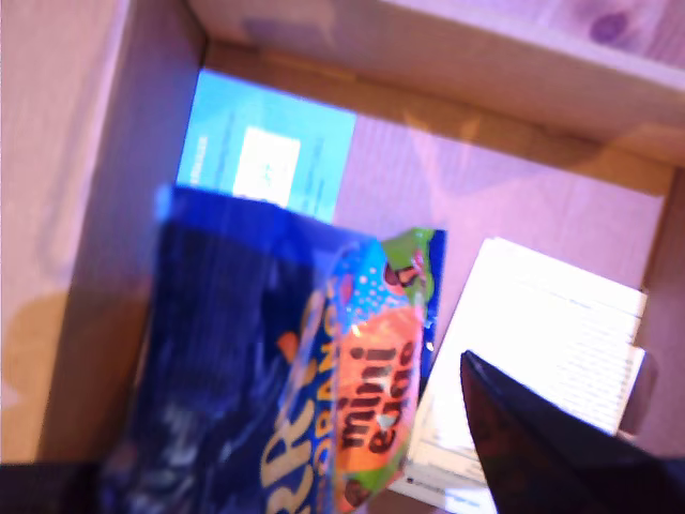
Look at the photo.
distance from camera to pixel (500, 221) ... 19 cm
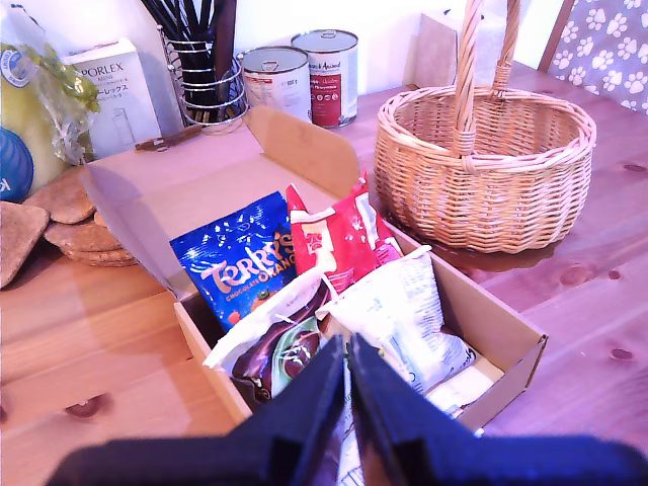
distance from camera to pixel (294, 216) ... 36 cm
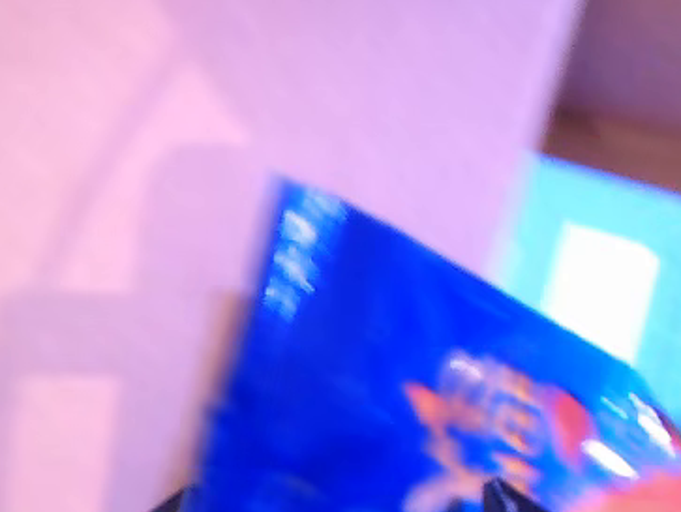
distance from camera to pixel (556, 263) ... 22 cm
